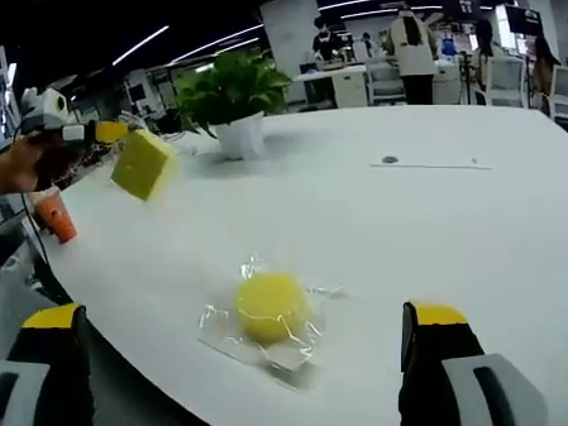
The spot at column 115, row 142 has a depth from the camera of 12 inches.
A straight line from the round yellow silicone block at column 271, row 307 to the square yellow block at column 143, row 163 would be 10 inches long.
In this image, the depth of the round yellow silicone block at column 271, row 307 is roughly 11 inches.
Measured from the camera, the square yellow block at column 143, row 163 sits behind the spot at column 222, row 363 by 3 inches.
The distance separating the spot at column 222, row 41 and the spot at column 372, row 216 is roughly 243 inches.
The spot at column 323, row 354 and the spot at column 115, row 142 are 15 inches apart.
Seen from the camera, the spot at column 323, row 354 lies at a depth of 10 inches.
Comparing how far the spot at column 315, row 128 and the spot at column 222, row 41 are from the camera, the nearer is the spot at column 315, row 128.
